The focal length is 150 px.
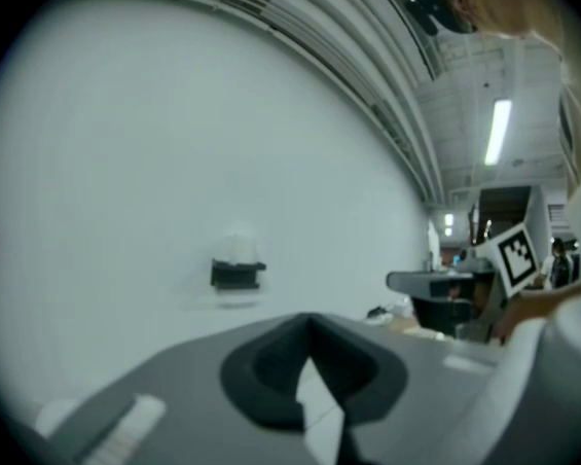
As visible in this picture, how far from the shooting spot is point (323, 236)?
81.3cm

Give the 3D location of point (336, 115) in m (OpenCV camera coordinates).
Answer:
(0.323, -0.869, 0.961)

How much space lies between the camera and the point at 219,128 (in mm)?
518

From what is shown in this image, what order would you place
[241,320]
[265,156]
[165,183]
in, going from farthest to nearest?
1. [265,156]
2. [241,320]
3. [165,183]

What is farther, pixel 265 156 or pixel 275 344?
pixel 265 156

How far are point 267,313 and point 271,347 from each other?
24.25 inches

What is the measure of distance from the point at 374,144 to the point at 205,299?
1.804m

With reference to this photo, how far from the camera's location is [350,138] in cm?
104.2

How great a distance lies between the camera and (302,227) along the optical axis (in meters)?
0.735

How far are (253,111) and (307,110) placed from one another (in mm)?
384

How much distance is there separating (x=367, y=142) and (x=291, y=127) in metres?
0.912

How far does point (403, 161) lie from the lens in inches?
77.56

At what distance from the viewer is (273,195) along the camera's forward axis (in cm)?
64.9

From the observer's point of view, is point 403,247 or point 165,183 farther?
point 403,247

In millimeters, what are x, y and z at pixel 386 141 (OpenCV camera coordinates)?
(1159, -1149, 1557)

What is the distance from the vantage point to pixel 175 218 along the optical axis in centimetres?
43.9

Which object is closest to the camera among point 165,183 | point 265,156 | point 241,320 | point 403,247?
point 165,183

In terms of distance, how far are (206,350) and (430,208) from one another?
5061 mm

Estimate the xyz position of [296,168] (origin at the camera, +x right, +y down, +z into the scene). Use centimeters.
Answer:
(2.7, -31.5, 72.9)

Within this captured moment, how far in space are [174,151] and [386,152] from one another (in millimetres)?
1947

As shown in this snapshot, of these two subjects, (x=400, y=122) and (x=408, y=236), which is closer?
(x=400, y=122)

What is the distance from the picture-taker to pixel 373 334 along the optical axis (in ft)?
0.195

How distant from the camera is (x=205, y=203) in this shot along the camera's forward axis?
49.5 cm
